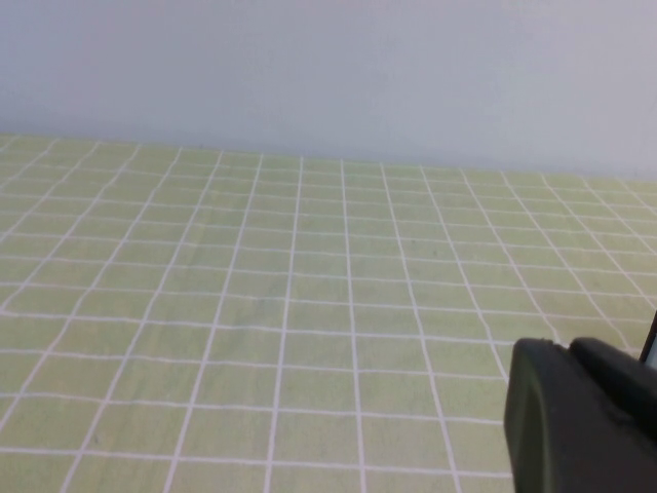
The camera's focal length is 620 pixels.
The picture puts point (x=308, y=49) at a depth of 67.7cm.
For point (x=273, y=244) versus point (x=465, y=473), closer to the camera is point (x=465, y=473).
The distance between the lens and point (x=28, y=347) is 37.8cm.
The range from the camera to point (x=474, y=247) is 55.6cm.
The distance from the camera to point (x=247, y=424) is 33.4cm.
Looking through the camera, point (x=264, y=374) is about 37.4cm away.
